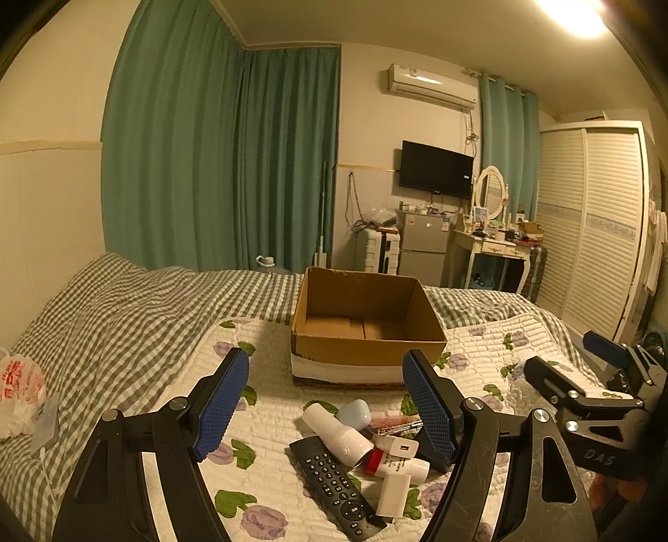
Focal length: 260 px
I want to know how far the red-capped tube seen at (x=397, y=465) is from the camera. Report lengths in meters. Tell me briefly.
Maybe 0.24m.
I'd like to know the distance between the surface at (x=208, y=419) and the black remote seen at (x=334, y=484). Report lengths in meters. Tell me briefly.
My estimate is 0.23m.
The grey checked blanket seen at (x=105, y=317) or the surface at (x=474, y=168), which one's closer? Tell me briefly.
That would be the grey checked blanket seen at (x=105, y=317).
Say whether the empty cardboard box seen at (x=368, y=329) is located less than 1m from the camera that shot this. Answer yes or no.
yes
I'd like the distance from the camera to the surface at (x=208, y=419). Report lengths in meters. Tell me briefly.
0.07m.
Please compute the straight-line distance between the grey checked blanket seen at (x=105, y=317) and the red-capped tube seen at (x=397, y=465). Report lengths in meters. Tell me briefly.
I'd say 0.58m.
Can you tell me whether the surface at (x=422, y=91) or the black remote seen at (x=334, y=484) is closer to the camera? Tell me briefly.
The black remote seen at (x=334, y=484), I think.
How far does the surface at (x=287, y=90) lie from the point of view of this shot? Report lengths in meters. Tell me briefly.
Approximately 1.88m.
